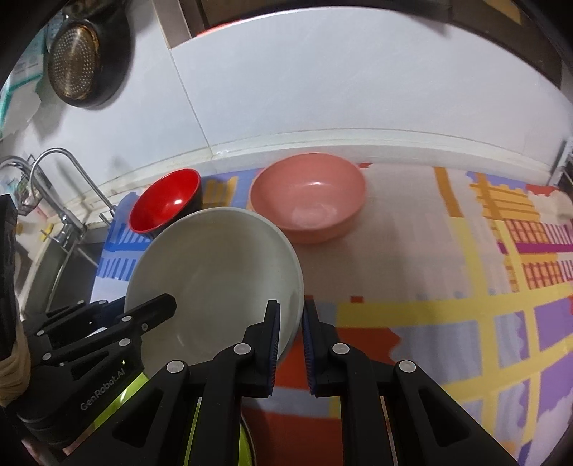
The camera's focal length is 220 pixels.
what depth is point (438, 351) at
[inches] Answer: Approx. 6.1 inches.
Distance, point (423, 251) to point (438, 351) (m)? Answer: Approx. 0.111 meters.
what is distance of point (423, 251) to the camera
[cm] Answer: Approx. 21.7 centimeters.
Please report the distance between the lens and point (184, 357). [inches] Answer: Approx. 5.4 inches.
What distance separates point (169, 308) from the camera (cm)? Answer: Approx. 14.2 centimeters.
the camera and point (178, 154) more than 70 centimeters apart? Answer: Nope.
